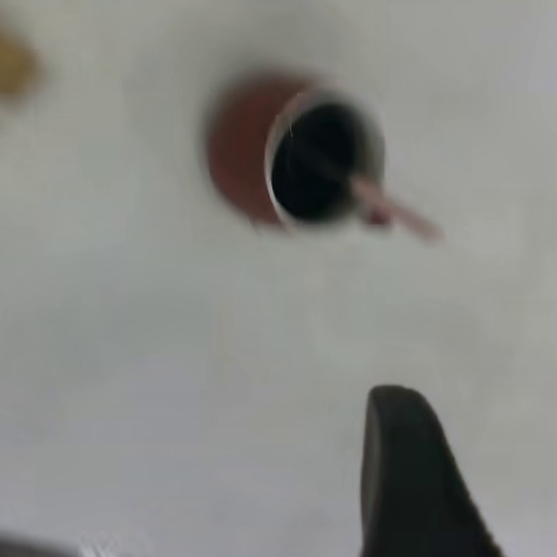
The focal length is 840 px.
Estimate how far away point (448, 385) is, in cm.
67.8
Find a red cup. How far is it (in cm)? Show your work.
Position in the image: (271, 110)
Endpoints: (207, 150), (382, 150)
Size in pixels = 382 - 207 = 175 px
True size ≈ 11.3 cm
Distance = focal length × true size / size in pixels = 840 × 11.3 / 175 = 54.2 cm
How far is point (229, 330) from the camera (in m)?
0.593
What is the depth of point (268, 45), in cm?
56.3
